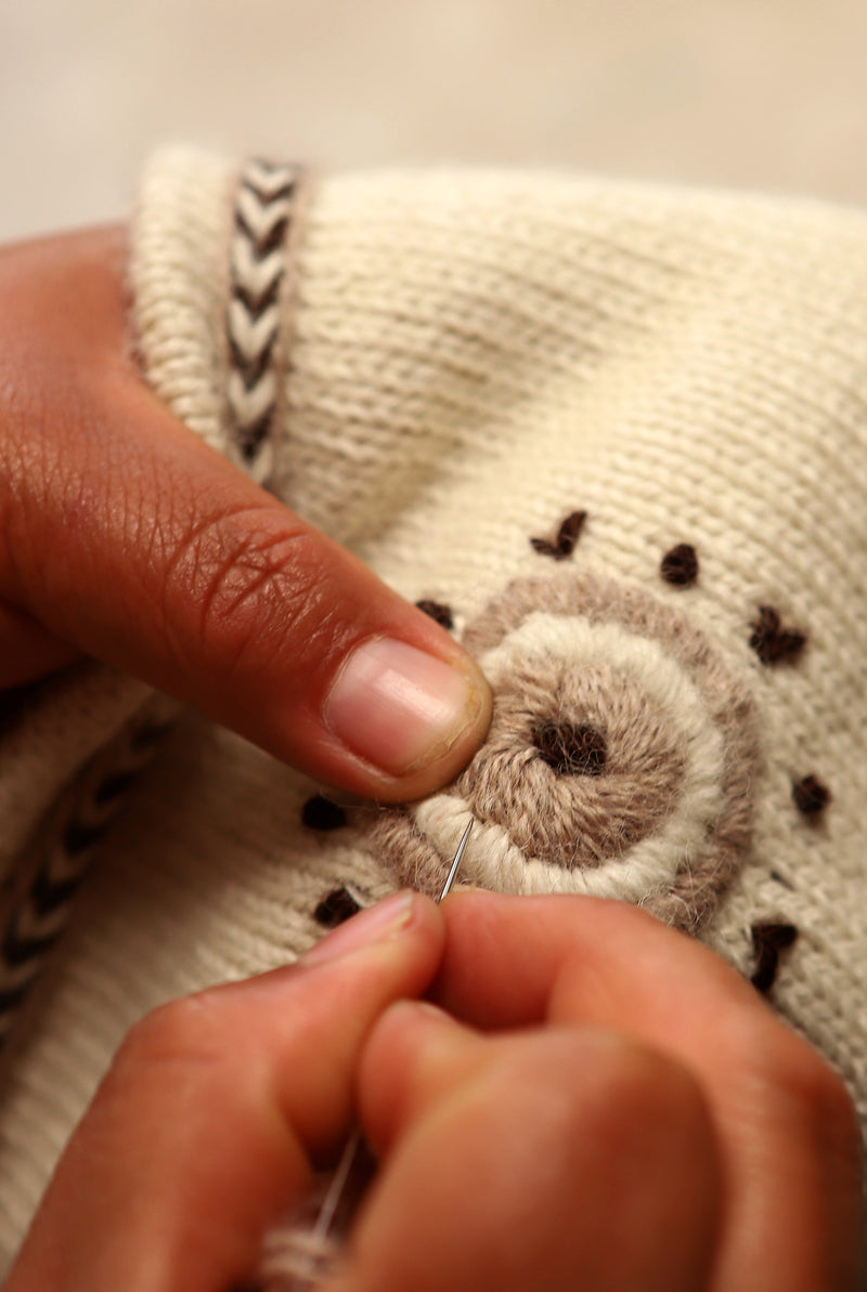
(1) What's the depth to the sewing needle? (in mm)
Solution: About 142 mm from the camera.
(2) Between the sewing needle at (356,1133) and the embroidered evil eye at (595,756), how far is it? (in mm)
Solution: About 50 mm.
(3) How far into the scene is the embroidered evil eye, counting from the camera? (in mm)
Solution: Roughly 170 mm.
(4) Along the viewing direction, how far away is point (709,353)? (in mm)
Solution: The camera is 194 mm from point (709,353).
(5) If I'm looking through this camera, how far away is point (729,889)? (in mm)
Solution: 174 mm from the camera.
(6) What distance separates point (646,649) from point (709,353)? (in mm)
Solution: Somewhere around 45 mm.
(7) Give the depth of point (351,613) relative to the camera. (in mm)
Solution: Looks like 179 mm.
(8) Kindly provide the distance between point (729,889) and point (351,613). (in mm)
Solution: I'd say 54 mm.
